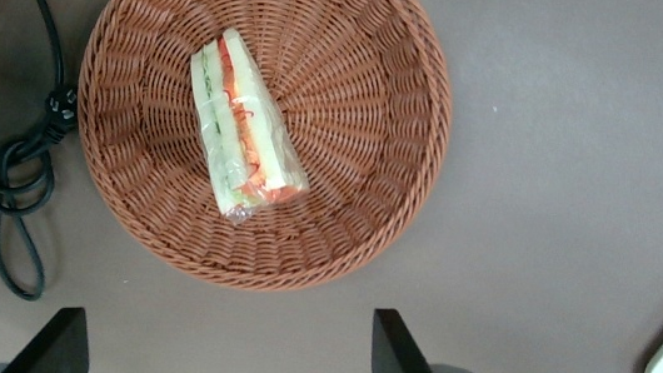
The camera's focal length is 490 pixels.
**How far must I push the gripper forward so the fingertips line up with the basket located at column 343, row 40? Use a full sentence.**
For the fingertips to be even with the basket located at column 343, row 40, the arm must advance 0.258 m.

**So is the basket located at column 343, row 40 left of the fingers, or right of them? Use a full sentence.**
To reach the basket located at column 343, row 40, the hand has to go right.

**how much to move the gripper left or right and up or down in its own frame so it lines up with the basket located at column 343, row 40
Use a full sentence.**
The sideways and vertical offset from the gripper's axis to the basket located at column 343, row 40 is 0.074 m right and 0.109 m up.

